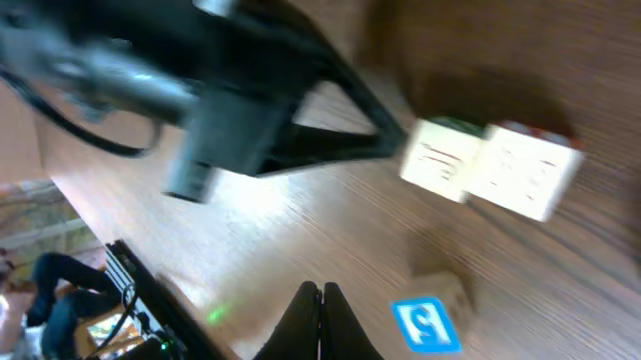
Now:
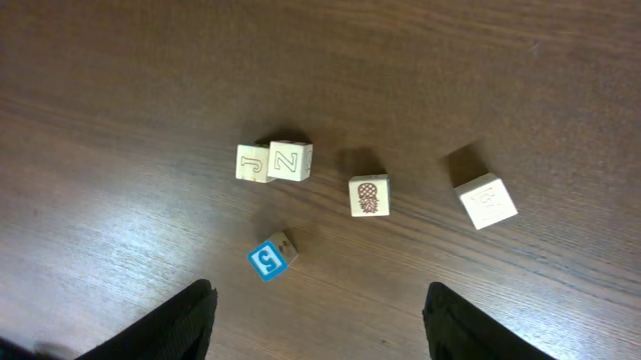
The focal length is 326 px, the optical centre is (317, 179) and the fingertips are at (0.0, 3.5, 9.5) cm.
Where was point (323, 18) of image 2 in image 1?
out of view
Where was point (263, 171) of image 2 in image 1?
[461, 180]
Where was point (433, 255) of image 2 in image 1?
out of view
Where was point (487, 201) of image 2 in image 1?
out of view
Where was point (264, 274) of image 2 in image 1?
[415, 342]
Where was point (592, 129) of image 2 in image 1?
out of view
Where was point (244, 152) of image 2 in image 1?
[432, 137]
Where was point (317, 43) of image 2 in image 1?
out of view
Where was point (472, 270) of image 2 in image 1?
out of view
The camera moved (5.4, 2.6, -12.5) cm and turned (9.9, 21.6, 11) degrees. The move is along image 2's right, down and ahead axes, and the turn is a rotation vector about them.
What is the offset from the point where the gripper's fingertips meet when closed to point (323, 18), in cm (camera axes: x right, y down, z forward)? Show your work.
Match in image 1: out of view, so can't triangulate
Depth by eye ≈ 27.7 cm
Right of the camera = (x − centre x) × depth / focal length = (323 − 317) × 27.7 / 326 = 0.5 cm
Down from the camera = (y − centre y) × depth / focal length = (18 − 179) × 27.7 / 326 = -13.7 cm
Offset = (right, down, depth) − fingertips = (0.5, -13.7, 27.7) − (0.0, 3.5, 9.5) = (0.5, -17.2, 18.2) cm
Would the fingertips close on that exact spot? no
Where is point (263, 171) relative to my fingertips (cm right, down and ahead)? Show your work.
Match in image 1: (461, 180)
Lens distortion: small
Without the rotation = (461, 180) rotated by (-9.9, -21.6, -11) degrees = (334, 220)
Disparity in x = 334 − 263 = 71 px
Pixels from centre = 334 − 317 = 17 px
Depth = (focal length × move right − pixels from centre × move ahead) / disparity = (326 × 5.4 − 17 × (-12.5)) / 71 = (1760.4 − (-212.5)) / 71 = 1972.9 / 71 = 27.8 cm
Right of the camera = (x − centre x) × depth / focal length = (263 − 317) × 27.8 / 326 = -4.6 cm
Down from the camera = (y − centre y) × depth / focal length = (171 − 179) × 27.8 / 326 = -0.7 cm
Offset = (right, down, depth) − fingertips = (-4.6, -0.7, 27.8) − (0.0, 3.5, 9.5) = (-4.6, -4.2, 18.3) cm
Would the fingertips close on that exact spot? no
